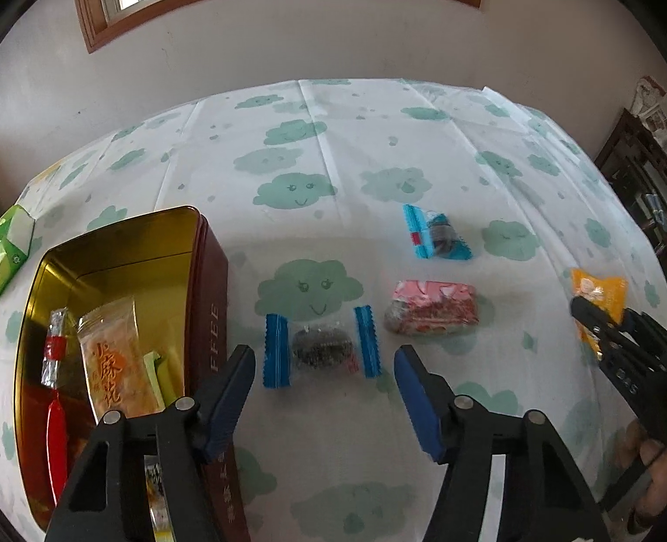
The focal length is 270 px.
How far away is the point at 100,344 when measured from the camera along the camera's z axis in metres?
0.109

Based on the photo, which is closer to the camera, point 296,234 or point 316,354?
point 316,354

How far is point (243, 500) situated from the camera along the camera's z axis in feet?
0.340

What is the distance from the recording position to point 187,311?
10.8 cm

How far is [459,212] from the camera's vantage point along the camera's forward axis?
209 mm

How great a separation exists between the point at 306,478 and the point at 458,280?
0.523 ft

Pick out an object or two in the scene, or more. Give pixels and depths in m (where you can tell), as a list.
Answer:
- blue packet (437, 231): 0.165 m
- open tin (212, 290): 0.141 m
- pink packet (432, 309): 0.133 m
- green box (6, 250)

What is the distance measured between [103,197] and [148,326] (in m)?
0.207

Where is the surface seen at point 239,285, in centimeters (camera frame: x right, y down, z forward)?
(-6.2, 1.0, 17.2)

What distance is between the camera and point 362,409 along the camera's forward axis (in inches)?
5.30

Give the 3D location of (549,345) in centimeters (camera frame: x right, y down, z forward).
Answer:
(16.4, 5.4, 15.0)

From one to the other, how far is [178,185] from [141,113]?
1.038m

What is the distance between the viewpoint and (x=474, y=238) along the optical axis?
0.196 meters

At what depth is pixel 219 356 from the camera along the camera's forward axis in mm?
134

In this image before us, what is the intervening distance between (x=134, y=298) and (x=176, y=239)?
0.061 m

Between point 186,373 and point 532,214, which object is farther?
point 532,214

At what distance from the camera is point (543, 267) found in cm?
18.4

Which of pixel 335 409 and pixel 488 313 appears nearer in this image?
pixel 335 409
